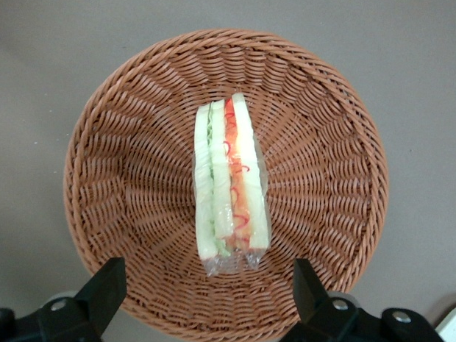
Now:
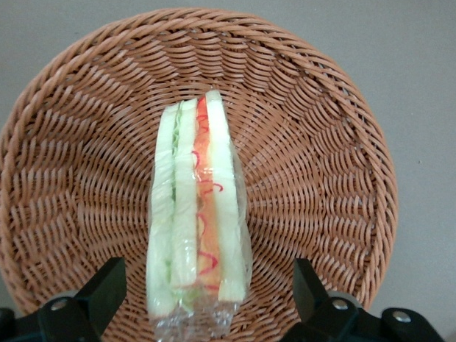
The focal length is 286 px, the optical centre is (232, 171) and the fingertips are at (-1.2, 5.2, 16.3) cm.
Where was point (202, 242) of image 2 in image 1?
[236, 207]
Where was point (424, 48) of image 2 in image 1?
[415, 54]
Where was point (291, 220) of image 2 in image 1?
[301, 199]
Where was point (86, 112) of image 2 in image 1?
[135, 112]
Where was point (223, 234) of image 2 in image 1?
[251, 201]
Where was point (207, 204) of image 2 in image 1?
[238, 180]
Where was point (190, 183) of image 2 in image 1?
[224, 165]
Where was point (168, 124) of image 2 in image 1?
[202, 121]
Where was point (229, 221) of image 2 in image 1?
[255, 192]
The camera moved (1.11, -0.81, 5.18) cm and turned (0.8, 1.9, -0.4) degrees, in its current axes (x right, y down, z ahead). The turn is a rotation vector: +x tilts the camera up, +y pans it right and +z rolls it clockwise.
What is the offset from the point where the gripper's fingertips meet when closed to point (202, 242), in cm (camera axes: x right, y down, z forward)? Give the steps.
Match in image 1: (236, 207)
Lens distortion: small
Corrected for the turn = (236, 207) rotated by (-0.8, -1.9, 0.4) degrees = (226, 211)
Shift in y = 211 - 242 = -31 px
Pixels from centre = 211 - 171 = 40 px
Depth = (focal length * move down - pixels from centre * move ahead) / shift = (286 * (-0.81) - 40 * 5.18) / (-31) = (-231.66 - 207.2) / (-31) = -438.86 / (-31) = 14.2 cm
Right of the camera = (x - centre x) * depth / focal length = (202 - 232) * 14.2 / 286 = -1.5 cm
Down from the camera = (y - centre y) * depth / focal length = (242 - 171) * 14.2 / 286 = 3.5 cm
Offset = (right, down, depth) - fingertips = (-1.5, 3.5, 14.2) - (-1.2, 5.2, 16.3) = (-0.3, -1.7, -2.1) cm
Between the fingers? no
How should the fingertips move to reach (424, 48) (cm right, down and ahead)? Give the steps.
Match in image 1: (415, 54)
Lens distortion: small
Corrected for the turn = (415, 54) rotated by (-0.8, -1.9, 0.4) degrees = (402, 62)
Shift in x = 402 - 424 = -22 px
Pixels from centre = 402 - 232 = 170 px
Depth = (focal length * move right - pixels from centre * move ahead) / shift = (286 * 1.11 - 170 * 5.18) / (-22) = (317.46 - 880.6) / (-22) = -563.14 / (-22) = 25.6 cm
Right of the camera = (x - centre x) * depth / focal length = (424 - 232) * 25.6 / 286 = 17.2 cm
Down from the camera = (y - centre y) * depth / focal length = (48 - 171) * 25.6 / 286 = -11.0 cm
Offset = (right, down, depth) - fingertips = (17.2, -11.0, 25.6) - (-1.2, 5.2, 16.3) = (18.4, -16.2, 9.3) cm
Between the fingers? no
